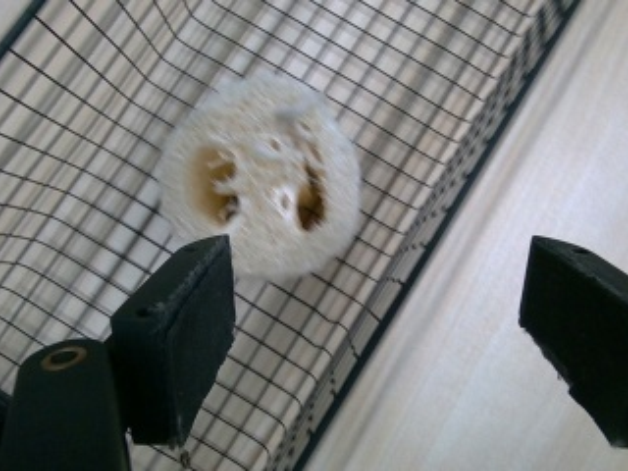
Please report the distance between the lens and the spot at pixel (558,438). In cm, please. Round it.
19 centimeters.
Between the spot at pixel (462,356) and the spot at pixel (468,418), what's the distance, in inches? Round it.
1 inch.
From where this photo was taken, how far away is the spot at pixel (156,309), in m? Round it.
0.07 meters.
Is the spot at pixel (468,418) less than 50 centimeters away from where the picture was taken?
Yes.
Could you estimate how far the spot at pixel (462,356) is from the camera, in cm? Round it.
20 centimeters.
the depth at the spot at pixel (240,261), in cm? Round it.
13 centimeters.
